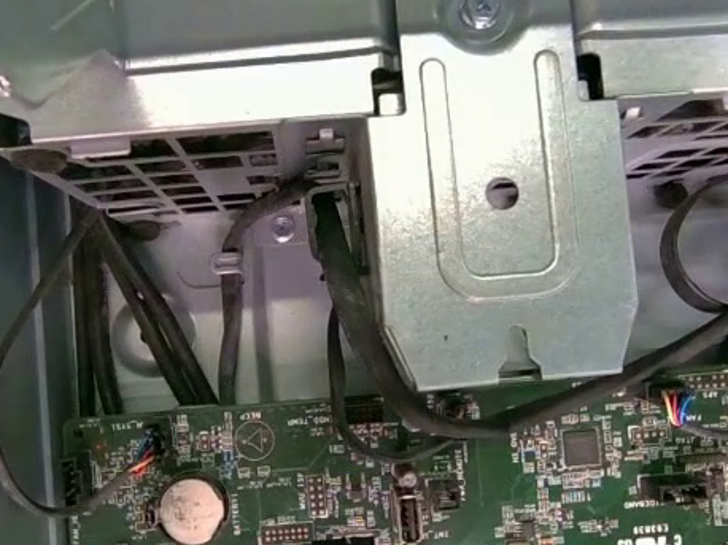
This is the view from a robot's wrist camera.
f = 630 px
Is the separation between the point at <490, 18> and the camera under 0.07 m? Answer yes or no.

No.

How far apart, point to point, are the point at <619, 91> and the point at <371, 56> (m)? Leave out the unit.

0.049

Which one is less deep in the scene, the point at <485, 310> or the point at <722, 216>?

point at <485, 310>

